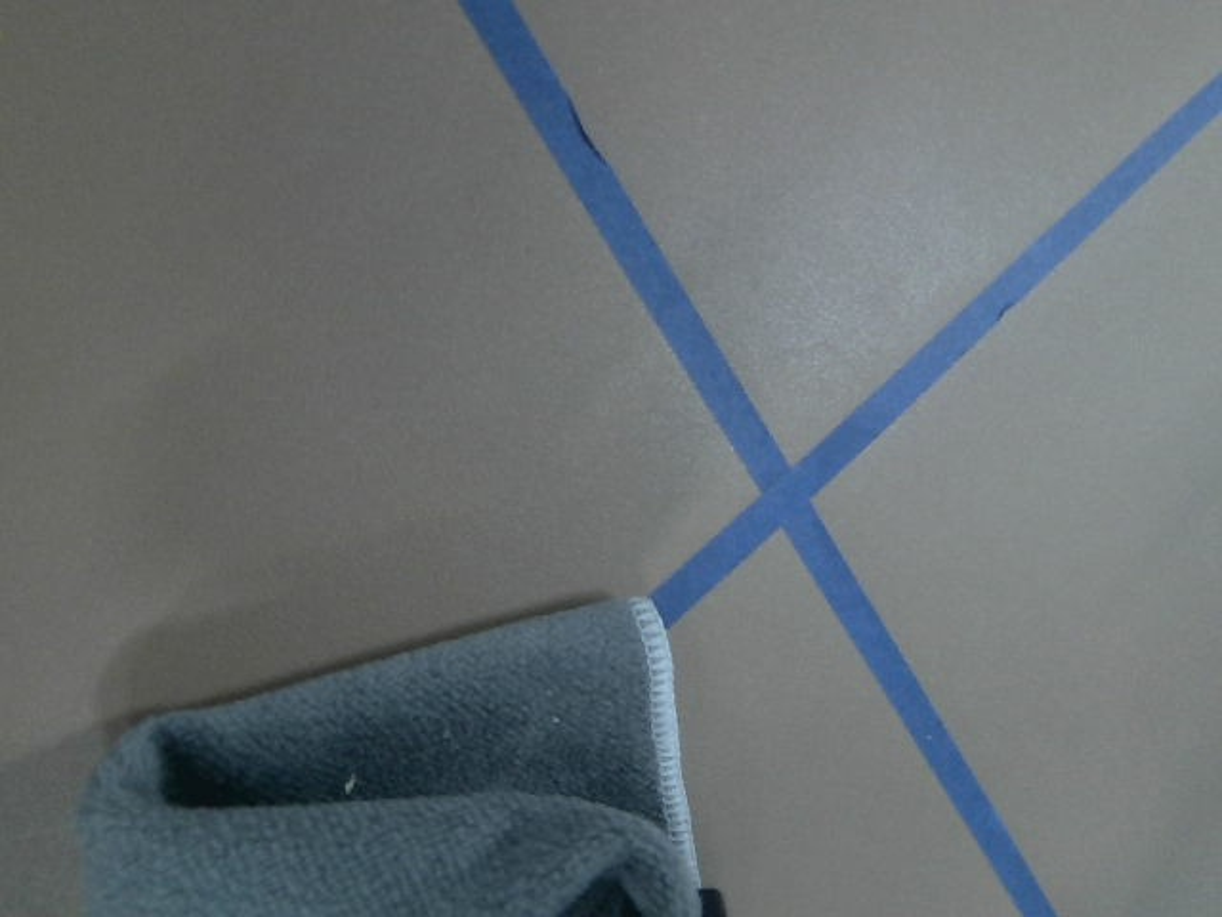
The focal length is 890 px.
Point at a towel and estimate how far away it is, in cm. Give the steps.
Position in the image: (489, 772)
Edge pixels: (107, 758), (678, 758)
Span in the image = 678 - 107 = 571 px
Real span ~ 11.3 cm
Depth = focal length * real span / span in the image = 890 * 11.3 / 571 = 17.6 cm
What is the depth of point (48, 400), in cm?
15.4
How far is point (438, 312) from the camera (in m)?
0.179
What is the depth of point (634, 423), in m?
0.199
